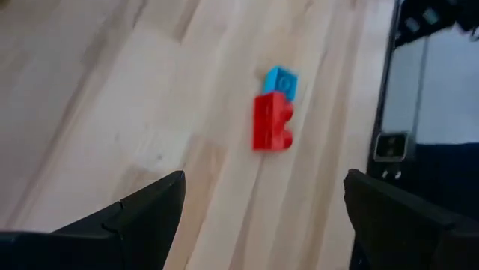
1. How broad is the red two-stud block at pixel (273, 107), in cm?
It measures about 3.7 cm.
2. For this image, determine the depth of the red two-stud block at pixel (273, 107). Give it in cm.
Close to 25.5 cm.
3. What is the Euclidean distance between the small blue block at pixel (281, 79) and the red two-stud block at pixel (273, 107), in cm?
About 4.2 cm, straight-line.
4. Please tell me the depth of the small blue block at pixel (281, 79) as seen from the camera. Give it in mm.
About 276 mm.
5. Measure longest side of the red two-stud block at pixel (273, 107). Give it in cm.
It measures roughly 6.2 cm.
